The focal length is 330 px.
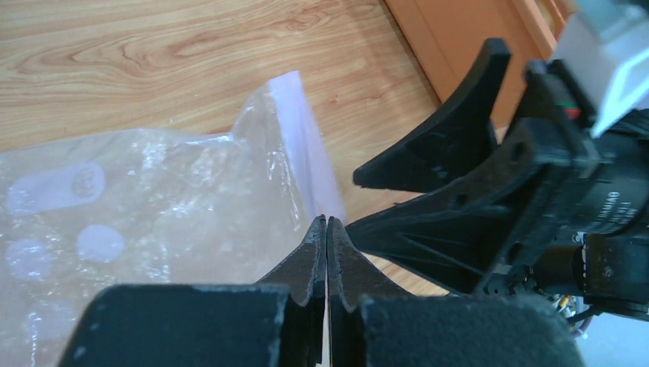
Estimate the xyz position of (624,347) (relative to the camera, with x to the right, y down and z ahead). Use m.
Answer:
(0.441, 0.242, 0.492)

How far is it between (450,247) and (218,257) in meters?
0.21

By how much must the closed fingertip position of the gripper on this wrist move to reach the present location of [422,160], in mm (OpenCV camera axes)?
(60, -34, 62)

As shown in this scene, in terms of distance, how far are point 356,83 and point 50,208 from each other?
0.32 metres

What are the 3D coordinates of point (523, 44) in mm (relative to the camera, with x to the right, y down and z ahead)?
(172, -127, 292)

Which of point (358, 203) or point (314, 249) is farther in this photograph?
point (358, 203)

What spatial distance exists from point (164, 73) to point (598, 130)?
33.2 centimetres

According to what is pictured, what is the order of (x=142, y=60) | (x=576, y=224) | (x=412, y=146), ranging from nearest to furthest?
(x=576, y=224)
(x=412, y=146)
(x=142, y=60)

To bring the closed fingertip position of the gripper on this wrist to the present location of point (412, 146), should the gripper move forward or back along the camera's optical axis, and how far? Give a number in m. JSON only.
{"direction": "forward", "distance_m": 0.055}

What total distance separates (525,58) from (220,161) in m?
0.30

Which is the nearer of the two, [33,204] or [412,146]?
[412,146]

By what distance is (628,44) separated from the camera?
0.11 m

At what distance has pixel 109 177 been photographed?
28.0cm

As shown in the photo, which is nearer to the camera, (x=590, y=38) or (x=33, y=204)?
(x=590, y=38)

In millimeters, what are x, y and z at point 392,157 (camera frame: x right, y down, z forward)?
(40, -19, 213)

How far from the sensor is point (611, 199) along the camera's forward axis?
14.3 cm

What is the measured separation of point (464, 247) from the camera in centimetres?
16.9

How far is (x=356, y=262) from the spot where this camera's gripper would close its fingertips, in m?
0.06

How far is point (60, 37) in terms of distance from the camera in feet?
0.94

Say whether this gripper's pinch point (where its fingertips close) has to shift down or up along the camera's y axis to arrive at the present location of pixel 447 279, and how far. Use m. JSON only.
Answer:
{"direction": "down", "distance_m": 0.033}

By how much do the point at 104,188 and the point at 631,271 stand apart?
497mm

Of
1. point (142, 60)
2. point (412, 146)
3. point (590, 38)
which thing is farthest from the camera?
point (142, 60)

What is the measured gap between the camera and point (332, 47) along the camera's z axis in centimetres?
39.0

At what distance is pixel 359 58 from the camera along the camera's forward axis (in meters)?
0.40

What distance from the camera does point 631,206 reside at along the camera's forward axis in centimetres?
14.3

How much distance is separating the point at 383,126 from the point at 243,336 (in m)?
0.38

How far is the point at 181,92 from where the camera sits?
0.32m
